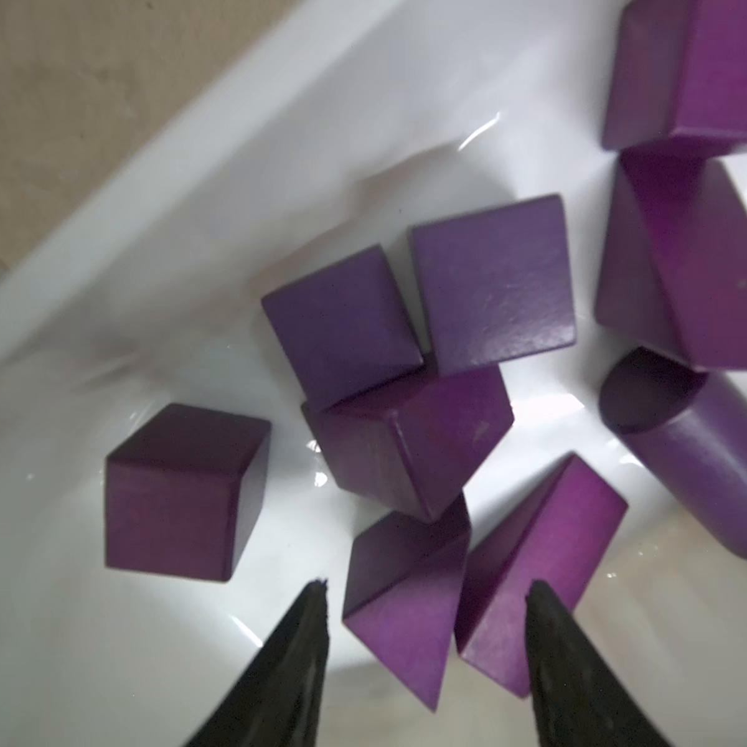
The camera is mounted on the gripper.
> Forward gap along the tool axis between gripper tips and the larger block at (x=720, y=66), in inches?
The approach depth from the fingertips to the larger block at (x=720, y=66) is about 1.1 inches.
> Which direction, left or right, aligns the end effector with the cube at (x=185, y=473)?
Relative to the gripper, the cube at (x=185, y=473) is on the left.
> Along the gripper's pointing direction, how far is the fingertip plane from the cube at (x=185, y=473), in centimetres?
The cube at (x=185, y=473) lies ahead of the gripper tips, along the gripper axis, by 1.0 centimetres.
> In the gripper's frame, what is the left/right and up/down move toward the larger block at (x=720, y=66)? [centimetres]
To center the larger block at (x=720, y=66) on the tool axis, the gripper moves 5.3 centimetres right and 9.9 centimetres up.
